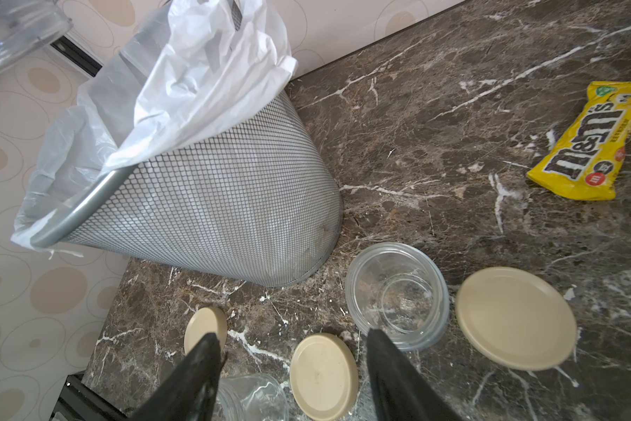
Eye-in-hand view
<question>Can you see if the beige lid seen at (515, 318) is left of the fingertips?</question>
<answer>no</answer>
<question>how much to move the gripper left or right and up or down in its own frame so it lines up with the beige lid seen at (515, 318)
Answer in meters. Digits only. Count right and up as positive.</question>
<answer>(0.199, -0.089)</answer>
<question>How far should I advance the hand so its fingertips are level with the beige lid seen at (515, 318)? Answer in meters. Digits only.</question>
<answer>0.088</answer>
